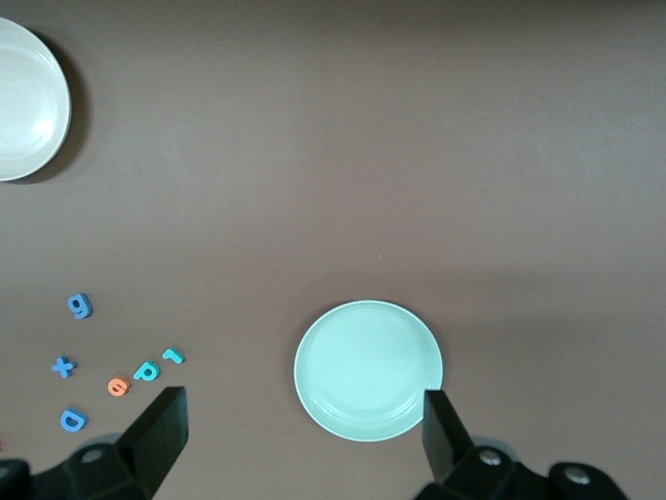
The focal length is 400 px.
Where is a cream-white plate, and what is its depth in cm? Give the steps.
Location: (35, 104)
Edge pixels: (35, 36), (35, 171)
Apparent size = 171 - 36 = 135 px
Physical size: about 16.3 cm
Distance from the camera = focal length * physical size / apparent size = 400 * 16.3 / 135 = 48.3 cm
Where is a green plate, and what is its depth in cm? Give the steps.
Location: (368, 358)
Edge pixels: (330, 432), (403, 308)
Apparent size = sqrt((403 - 330)^2 + (432 - 308)^2) = 144 px
Physical size: about 20.0 cm
Distance from the camera = focal length * physical size / apparent size = 400 * 20.0 / 144 = 55.6 cm
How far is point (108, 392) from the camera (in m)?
0.572
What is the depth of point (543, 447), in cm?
56.8
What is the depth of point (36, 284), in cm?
55.3
